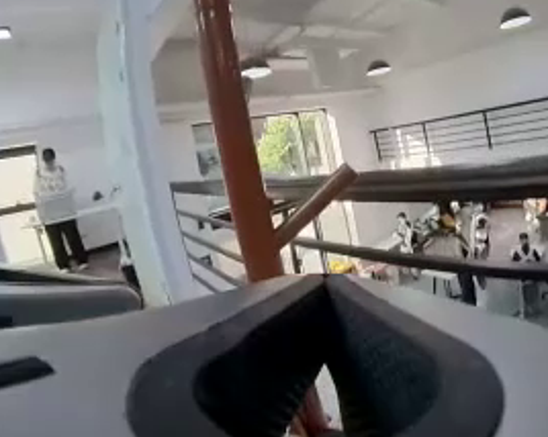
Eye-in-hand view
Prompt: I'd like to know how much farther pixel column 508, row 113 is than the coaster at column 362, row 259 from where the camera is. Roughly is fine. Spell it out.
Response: Not found.

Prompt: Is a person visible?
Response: Yes.

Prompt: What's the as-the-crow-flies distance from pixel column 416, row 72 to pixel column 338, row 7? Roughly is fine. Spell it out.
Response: Two hundred fifty-five centimetres.

